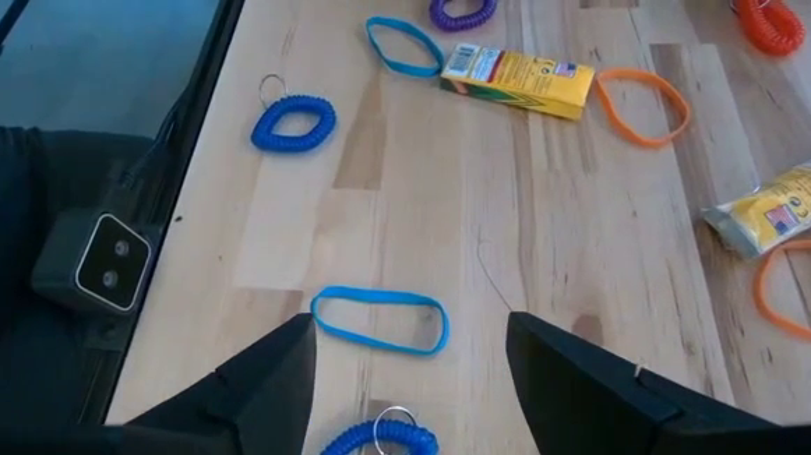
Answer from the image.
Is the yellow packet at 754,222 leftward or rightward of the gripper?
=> right
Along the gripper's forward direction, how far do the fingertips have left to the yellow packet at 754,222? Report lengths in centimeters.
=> 12.9 cm
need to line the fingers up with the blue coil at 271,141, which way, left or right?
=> left
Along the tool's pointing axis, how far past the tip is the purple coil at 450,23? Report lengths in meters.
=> 0.283 m
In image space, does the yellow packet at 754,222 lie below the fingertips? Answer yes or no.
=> no
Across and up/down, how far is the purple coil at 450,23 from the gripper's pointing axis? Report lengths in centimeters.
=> 4.3 cm to the right, 9.8 cm up
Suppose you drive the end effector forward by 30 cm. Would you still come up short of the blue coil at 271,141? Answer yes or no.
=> no
